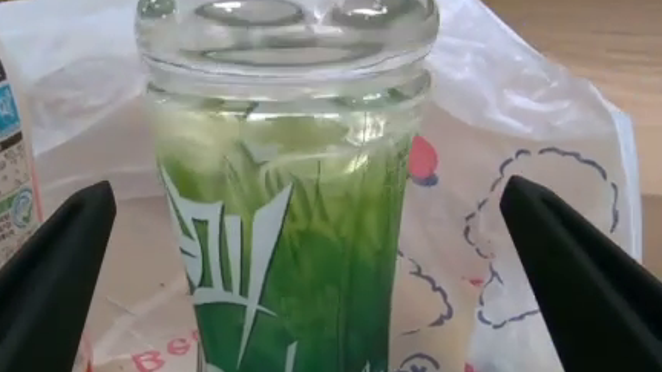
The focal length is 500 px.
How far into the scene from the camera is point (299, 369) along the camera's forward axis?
127 mm

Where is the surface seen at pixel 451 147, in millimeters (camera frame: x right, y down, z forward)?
(52, -17, 232)

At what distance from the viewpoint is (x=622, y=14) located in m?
0.365

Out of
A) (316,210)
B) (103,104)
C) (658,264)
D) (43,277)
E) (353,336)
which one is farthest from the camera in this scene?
(658,264)

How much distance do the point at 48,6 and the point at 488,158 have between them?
19.7cm

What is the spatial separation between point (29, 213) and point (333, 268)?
0.110 meters

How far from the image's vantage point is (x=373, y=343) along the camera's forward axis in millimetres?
139

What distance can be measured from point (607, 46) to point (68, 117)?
35.5 centimetres

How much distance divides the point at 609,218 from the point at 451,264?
0.308ft

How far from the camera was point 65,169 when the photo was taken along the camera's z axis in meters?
0.273

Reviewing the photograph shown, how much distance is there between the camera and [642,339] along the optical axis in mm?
81

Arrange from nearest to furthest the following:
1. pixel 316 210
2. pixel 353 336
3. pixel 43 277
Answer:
1. pixel 43 277
2. pixel 316 210
3. pixel 353 336

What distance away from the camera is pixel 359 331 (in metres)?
0.131

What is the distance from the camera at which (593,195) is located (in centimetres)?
16.9

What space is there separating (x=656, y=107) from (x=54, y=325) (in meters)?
0.422

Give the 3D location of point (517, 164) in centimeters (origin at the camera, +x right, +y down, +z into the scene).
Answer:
(7.1, -0.8, 20.5)

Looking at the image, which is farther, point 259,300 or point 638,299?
point 259,300

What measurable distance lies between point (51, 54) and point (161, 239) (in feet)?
0.417

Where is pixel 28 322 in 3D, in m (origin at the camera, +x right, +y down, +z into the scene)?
(-0.048, 0.022, 0.074)

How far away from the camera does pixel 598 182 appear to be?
0.555 feet

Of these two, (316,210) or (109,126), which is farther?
(109,126)

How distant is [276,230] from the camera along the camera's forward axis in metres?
0.106

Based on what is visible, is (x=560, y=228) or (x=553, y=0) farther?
(x=553, y=0)
